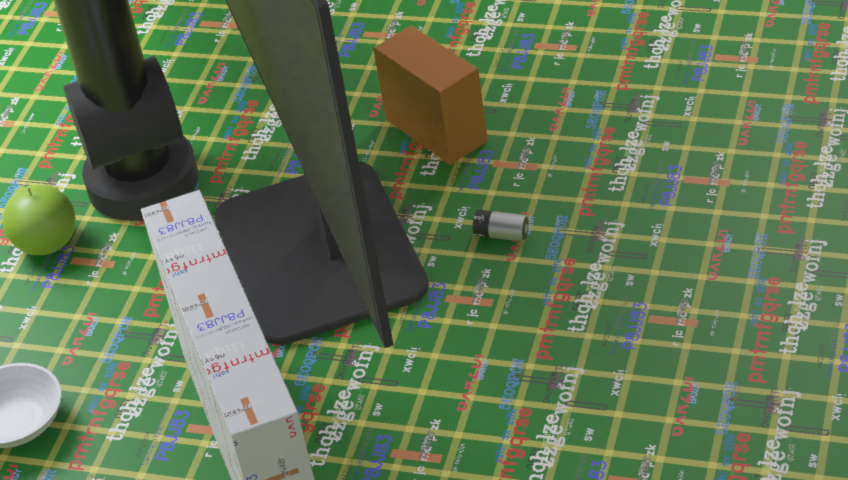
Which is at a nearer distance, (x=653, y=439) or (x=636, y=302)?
(x=653, y=439)

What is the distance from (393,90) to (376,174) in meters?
0.092

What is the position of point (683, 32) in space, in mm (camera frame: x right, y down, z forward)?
(279, -223, 2181)

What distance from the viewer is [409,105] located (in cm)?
207.2

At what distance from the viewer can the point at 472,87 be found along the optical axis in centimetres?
203.1

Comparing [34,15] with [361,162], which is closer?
[361,162]

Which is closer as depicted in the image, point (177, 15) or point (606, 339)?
point (606, 339)

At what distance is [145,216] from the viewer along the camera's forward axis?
176.2 centimetres

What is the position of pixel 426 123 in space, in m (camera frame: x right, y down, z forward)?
(0.003, -0.119, 2.062)

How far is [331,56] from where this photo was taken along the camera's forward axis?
4.874 feet

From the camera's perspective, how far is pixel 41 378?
189.1cm

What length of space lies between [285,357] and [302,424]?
8.8cm

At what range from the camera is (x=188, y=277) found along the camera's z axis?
169.8cm

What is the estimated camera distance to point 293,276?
1962mm

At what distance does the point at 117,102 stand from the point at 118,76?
3.2 cm

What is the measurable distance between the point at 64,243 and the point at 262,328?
9.81 inches

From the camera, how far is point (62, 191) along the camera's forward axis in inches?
83.23
